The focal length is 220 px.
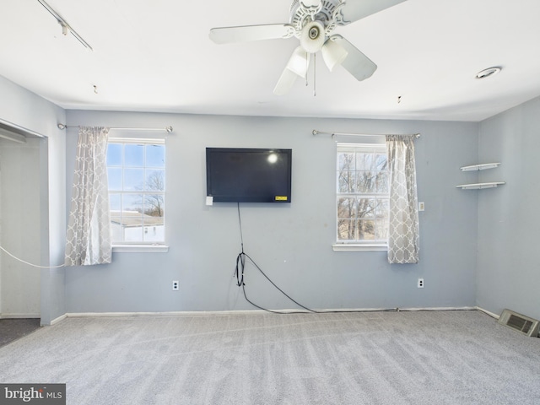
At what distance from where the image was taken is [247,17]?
4.37ft

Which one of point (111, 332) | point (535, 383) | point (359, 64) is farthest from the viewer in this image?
point (111, 332)

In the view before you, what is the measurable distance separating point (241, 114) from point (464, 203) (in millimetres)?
3174

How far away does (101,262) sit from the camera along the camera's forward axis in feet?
8.48

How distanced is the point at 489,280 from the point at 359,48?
3.22 meters

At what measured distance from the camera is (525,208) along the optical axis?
2.40m

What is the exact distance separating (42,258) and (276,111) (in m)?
3.18

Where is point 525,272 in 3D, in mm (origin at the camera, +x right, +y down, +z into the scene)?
(2812, 767, 2391)

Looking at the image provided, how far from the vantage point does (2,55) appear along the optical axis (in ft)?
5.52

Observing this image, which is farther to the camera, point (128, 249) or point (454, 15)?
point (128, 249)

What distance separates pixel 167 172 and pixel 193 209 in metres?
0.57

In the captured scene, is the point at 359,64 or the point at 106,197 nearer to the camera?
the point at 359,64

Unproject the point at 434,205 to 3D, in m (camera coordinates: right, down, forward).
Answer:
(2.19, 0.04, 2.90)

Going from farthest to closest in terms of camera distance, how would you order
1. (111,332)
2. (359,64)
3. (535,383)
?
1. (111,332)
2. (535,383)
3. (359,64)

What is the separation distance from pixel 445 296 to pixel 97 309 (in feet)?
14.6

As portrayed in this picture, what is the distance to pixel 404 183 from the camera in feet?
9.04

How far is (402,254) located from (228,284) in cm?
224

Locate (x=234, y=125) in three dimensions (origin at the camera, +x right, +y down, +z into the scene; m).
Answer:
(-0.46, -0.98, 2.76)

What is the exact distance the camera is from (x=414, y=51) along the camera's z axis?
5.32ft

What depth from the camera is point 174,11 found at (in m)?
1.29

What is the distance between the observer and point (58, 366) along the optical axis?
1815 mm

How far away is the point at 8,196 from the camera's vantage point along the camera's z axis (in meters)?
2.62

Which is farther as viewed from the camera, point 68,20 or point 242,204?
point 242,204
